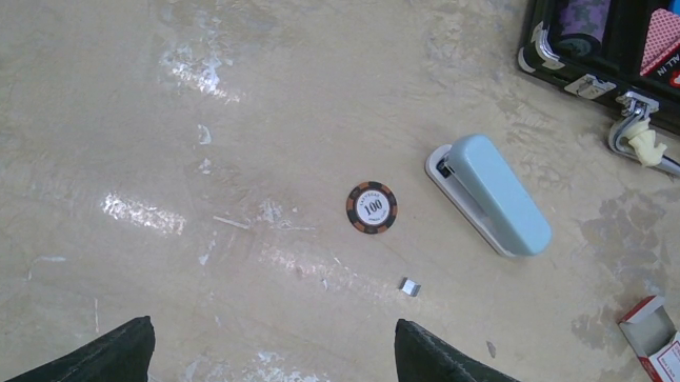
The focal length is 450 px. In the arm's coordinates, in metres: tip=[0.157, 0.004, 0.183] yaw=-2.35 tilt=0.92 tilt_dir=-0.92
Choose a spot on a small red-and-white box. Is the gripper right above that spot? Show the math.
Small red-and-white box: at (646, 324)
Spot straight below the gripper: (238, 304)
Error right in the image ~ 0.351 m
Error up in the image ~ -0.017 m
Image right, in the arm's axes = (cos(yaw), sin(yaw)) = (cos(-2.35), sin(-2.35)) = (-0.703, -0.711)
Image up, in the arm's axes = (-sin(yaw), cos(yaw)) = (0.711, -0.703)
Move = error right * image right + error up * image up = 0.351 * (-0.703, -0.711) + (-0.017) * (0.711, -0.703) = (-0.259, -0.238) m
New position = tip + move = (0.157, 0.004) + (-0.259, -0.238) = (-0.102, -0.234) m
Distance to move = sqrt((-0.259)**2 + (-0.238)**2) = 0.352 m
Lined up (within 0.02 m)? 0.352 >= 0.02, so no
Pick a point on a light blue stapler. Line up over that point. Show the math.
Light blue stapler: at (466, 166)
Spot straight below the gripper: (238, 304)
Error right in the image ~ 0.151 m
Error up in the image ~ 0.097 m
Image right, in the arm's axes = (cos(yaw), sin(yaw)) = (cos(-2.35), sin(-2.35)) = (-0.703, -0.711)
Image up, in the arm's axes = (-sin(yaw), cos(yaw)) = (0.711, -0.703)
Move = error right * image right + error up * image up = 0.151 * (-0.703, -0.711) + 0.097 * (0.711, -0.703) = (-0.037, -0.176) m
New position = tip + move = (0.157, 0.004) + (-0.037, -0.176) = (0.120, -0.172) m
Distance to move = sqrt((-0.037)**2 + (-0.176)**2) = 0.180 m
Lined up before moving (within 0.02 m)? 0.180 >= 0.02, so no
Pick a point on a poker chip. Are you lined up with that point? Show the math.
Poker chip: at (371, 198)
Spot straight below the gripper: (238, 304)
Error right in the image ~ 0.098 m
Error up in the image ~ 0.080 m
Image right, in the arm's axes = (cos(yaw), sin(yaw)) = (cos(-2.35), sin(-2.35)) = (-0.703, -0.711)
Image up, in the arm's axes = (-sin(yaw), cos(yaw)) = (0.711, -0.703)
Move = error right * image right + error up * image up = 0.098 * (-0.703, -0.711) + 0.080 * (0.711, -0.703) = (-0.012, -0.126) m
New position = tip + move = (0.157, 0.004) + (-0.012, -0.126) = (0.145, -0.122) m
Distance to move = sqrt((-0.012)**2 + (-0.126)**2) = 0.127 m
Lined up (within 0.02 m)? 0.127 >= 0.02, so no
